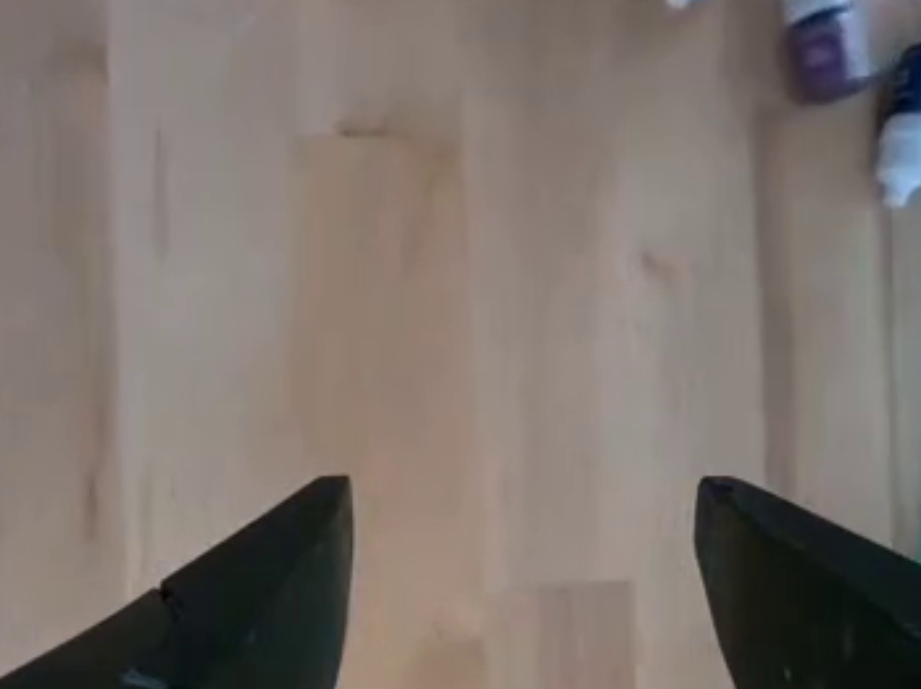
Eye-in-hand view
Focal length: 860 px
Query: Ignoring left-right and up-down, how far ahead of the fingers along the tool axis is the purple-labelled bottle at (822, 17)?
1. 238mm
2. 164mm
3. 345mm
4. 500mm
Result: 2
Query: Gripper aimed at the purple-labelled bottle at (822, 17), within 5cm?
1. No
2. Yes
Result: 1
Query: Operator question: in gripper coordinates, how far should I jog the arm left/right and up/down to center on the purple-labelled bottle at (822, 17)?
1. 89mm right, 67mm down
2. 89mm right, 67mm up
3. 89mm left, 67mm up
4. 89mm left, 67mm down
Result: 2
